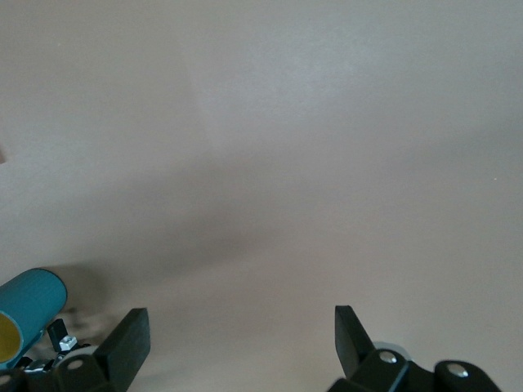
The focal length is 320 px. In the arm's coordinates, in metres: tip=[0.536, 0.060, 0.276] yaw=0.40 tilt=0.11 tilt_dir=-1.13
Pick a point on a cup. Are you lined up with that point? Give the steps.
Cup: at (24, 315)
Going straight down, the gripper lands at: (252, 195)
Gap right in the picture: about -0.279 m
Gap up in the picture: about -0.128 m
Picture right, in the arm's axes = (cos(yaw), sin(yaw)) = (cos(0.40), sin(0.40)) = (0.921, 0.389)
Picture up, in the arm's axes = (-sin(yaw), cos(yaw)) = (-0.389, 0.921)
Move = gap right * picture right + gap up * picture up = -0.279 * (0.921, 0.389) + (-0.128) * (-0.389, 0.921) = (-0.207, -0.226) m
Goal = tip + move = (0.536, 0.060) + (-0.207, -0.226) = (0.329, -0.166) m
Length of the move = sqrt((-0.207)^2 + (-0.226)^2) = 0.306 m
Lined up (within 0.02 m)? 0.306 >= 0.02, so no
